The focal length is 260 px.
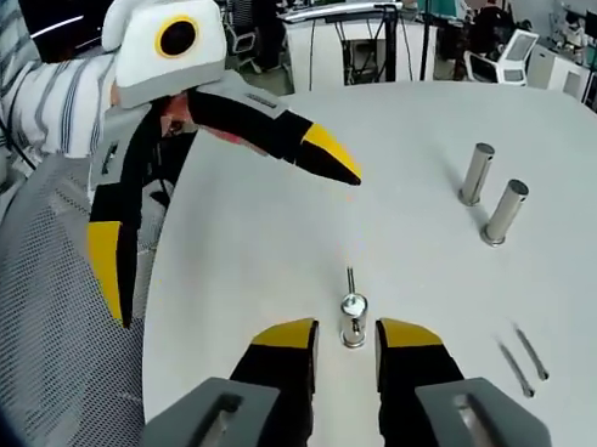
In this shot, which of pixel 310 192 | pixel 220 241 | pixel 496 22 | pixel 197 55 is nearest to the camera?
pixel 197 55

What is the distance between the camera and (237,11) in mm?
2619

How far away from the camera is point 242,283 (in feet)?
0.68

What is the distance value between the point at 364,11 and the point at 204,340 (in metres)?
0.61

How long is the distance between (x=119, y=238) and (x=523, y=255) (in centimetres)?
29.7

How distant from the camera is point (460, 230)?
20.3cm

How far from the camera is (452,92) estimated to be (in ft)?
1.34

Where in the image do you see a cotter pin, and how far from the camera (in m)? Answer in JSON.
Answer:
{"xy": [350, 279], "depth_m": 0.193}

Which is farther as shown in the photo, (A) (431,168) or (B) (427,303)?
(A) (431,168)

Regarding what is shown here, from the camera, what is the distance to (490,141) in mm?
286

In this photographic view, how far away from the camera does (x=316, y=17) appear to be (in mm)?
395

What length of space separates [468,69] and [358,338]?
2.04m

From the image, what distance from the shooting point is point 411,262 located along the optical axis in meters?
0.19

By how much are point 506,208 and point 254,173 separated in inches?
10.66

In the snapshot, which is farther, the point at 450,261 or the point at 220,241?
the point at 220,241

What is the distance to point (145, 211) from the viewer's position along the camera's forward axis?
0.27 metres

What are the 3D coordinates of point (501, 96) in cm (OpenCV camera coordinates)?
(45.3, -28.7, 39.4)

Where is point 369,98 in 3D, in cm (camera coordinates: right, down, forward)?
(12.3, -22.4, 41.1)
